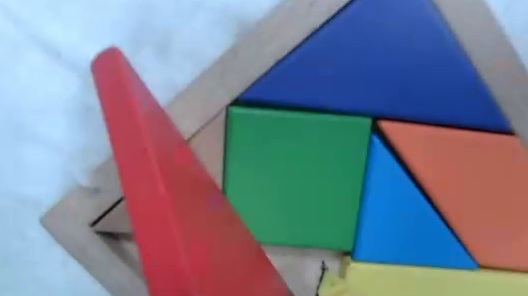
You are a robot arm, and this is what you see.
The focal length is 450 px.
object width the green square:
3.5 centimetres.
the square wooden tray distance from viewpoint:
10.6 centimetres.
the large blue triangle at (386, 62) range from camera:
10.5 centimetres.
